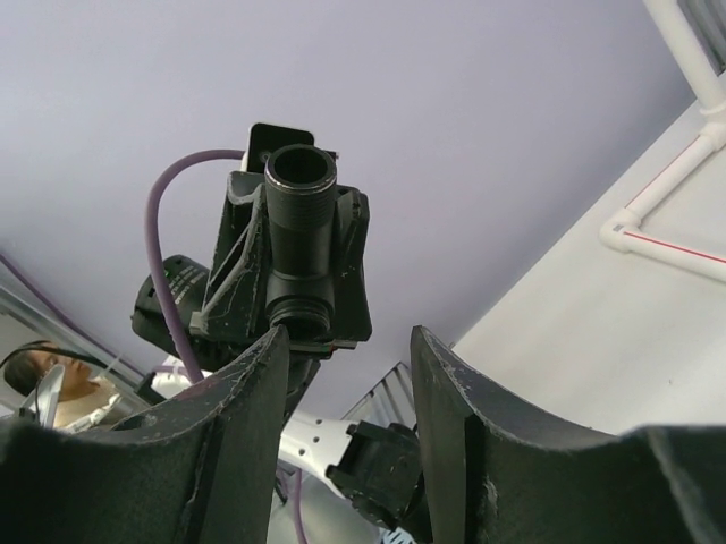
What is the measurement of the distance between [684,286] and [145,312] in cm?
51.0

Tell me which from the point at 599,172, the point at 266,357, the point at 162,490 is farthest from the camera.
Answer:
the point at 599,172

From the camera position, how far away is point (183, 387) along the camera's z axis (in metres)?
0.459

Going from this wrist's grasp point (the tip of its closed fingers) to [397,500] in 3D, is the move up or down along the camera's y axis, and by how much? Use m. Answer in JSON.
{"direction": "down", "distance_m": 0.186}

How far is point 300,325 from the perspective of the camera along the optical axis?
152 millimetres

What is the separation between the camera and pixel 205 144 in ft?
2.022

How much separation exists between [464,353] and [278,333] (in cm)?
57.2

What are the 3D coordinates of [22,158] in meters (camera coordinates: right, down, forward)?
(-0.452, -0.156, 0.582)

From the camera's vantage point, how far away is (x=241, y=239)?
19.4 centimetres

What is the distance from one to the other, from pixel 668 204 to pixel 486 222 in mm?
252

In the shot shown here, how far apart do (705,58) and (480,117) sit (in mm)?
273

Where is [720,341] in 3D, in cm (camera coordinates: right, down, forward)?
(32.4, 6.0, 39.8)

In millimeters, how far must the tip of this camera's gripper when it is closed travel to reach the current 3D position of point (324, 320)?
12

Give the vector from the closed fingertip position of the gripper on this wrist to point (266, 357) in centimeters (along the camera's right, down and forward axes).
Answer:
(-2.1, 0.0, -3.8)

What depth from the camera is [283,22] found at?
589 mm

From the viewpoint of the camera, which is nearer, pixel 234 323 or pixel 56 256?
pixel 234 323

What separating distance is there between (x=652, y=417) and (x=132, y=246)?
66.6 cm

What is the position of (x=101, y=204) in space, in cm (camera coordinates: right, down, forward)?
(-36.5, -10.0, 61.6)

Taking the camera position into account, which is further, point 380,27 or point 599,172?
point 599,172

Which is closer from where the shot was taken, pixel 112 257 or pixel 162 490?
pixel 162 490

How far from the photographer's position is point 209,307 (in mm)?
182

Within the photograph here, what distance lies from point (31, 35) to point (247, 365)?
66.3 cm

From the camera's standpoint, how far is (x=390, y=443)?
42.9cm

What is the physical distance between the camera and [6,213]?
0.599m

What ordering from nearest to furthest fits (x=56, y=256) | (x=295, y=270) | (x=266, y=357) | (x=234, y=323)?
(x=266, y=357) → (x=295, y=270) → (x=234, y=323) → (x=56, y=256)

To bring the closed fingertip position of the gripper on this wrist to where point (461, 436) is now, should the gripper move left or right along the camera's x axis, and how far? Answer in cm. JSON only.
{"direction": "right", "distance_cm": 2.1}

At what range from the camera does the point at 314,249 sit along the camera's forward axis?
142 mm
